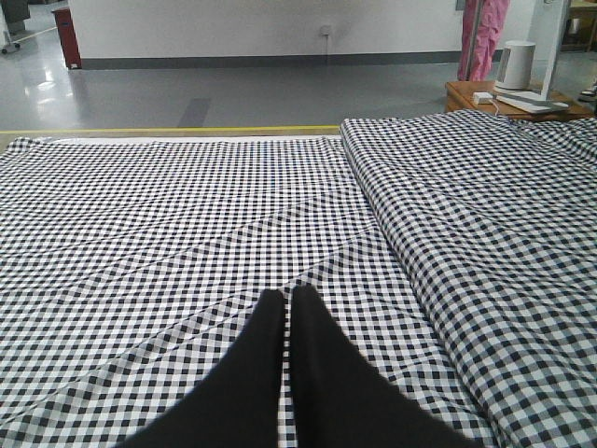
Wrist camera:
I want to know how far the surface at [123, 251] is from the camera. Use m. 0.939
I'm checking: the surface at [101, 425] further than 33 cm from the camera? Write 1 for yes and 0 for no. 1
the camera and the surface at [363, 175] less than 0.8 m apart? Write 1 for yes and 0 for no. 0
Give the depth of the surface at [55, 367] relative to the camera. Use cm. 67.9
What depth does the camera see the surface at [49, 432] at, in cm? 58.4
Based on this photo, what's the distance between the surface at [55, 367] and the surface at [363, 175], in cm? 76.3
